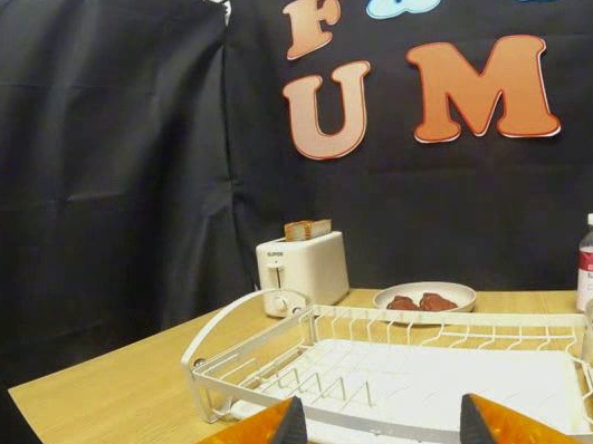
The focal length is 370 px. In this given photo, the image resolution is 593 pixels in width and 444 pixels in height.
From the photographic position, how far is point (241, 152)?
1.224m

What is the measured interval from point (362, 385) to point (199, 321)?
0.477 metres

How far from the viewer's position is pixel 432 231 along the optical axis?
2.763 feet

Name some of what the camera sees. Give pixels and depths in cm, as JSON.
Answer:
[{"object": "table", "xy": [123, 404], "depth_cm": 39.1}, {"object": "white dish rack", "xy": [412, 373], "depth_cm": 39.5}, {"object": "bowl", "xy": [424, 297], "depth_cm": 69.8}, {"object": "toaster", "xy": [302, 269], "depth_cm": 68.6}]

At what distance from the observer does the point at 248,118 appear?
3.922ft

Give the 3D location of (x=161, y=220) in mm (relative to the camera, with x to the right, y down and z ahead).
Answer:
(-408, -12, 1048)

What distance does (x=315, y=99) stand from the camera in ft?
3.410

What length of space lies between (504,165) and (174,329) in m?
0.828

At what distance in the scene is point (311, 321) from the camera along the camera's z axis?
1.750ft

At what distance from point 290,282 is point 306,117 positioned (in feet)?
2.015

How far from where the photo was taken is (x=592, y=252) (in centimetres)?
42.9

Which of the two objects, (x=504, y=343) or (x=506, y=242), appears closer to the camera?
(x=504, y=343)

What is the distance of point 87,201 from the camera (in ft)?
2.933

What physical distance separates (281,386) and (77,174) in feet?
2.773

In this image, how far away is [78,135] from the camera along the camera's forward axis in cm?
87.5

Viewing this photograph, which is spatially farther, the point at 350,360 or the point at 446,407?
the point at 350,360

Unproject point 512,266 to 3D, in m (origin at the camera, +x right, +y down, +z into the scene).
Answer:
(0.484, 0.110, 0.719)

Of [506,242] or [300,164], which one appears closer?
[506,242]
